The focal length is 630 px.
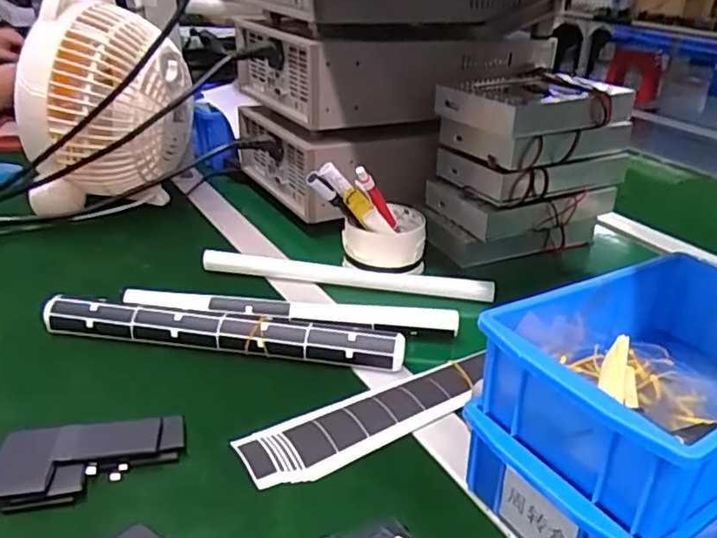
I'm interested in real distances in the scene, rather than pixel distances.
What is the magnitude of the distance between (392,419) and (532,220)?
34.6 cm

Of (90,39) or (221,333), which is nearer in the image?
(221,333)

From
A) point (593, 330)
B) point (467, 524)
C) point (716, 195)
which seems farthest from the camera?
point (716, 195)

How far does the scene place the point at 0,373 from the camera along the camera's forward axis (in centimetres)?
49.7

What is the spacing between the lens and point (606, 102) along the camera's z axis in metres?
0.677

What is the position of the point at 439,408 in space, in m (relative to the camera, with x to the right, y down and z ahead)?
(0.062, 0.105, 0.459)

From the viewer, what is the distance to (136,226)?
76.8 centimetres

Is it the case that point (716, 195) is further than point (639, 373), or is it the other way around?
point (716, 195)

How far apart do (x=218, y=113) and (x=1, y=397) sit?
1.827 ft

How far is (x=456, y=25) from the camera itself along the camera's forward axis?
0.738m

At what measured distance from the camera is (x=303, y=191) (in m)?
0.757

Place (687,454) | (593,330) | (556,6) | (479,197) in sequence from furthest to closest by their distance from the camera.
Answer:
(556,6), (479,197), (593,330), (687,454)

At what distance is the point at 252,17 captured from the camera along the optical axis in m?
0.779

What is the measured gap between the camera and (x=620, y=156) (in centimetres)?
72.9

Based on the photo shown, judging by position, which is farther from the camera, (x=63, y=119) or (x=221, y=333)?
(x=63, y=119)

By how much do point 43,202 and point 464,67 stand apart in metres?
0.505

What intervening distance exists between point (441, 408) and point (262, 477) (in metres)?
0.141

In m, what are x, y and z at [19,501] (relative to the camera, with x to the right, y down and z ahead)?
(-0.196, 0.136, 0.373)

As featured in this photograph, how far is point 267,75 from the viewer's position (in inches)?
30.28

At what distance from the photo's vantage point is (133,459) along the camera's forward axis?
15.95 inches

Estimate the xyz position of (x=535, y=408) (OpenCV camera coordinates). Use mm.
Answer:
(96, 75, 326)

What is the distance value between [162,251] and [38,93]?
0.220 metres

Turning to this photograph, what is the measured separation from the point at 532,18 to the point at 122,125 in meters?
0.492
